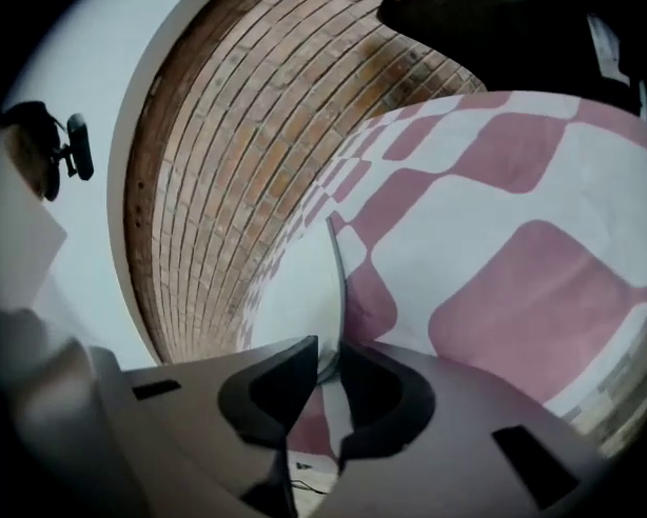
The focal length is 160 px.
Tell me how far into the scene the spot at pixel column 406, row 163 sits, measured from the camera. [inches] 5.5 inches.
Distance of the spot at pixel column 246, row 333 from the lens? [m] 0.417 metres.
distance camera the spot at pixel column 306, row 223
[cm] 34.8 centimetres.
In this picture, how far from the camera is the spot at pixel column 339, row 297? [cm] 13.4 centimetres.
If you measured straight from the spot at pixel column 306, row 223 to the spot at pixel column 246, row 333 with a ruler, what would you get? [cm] 35.6 centimetres.
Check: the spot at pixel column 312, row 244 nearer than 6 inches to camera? No.
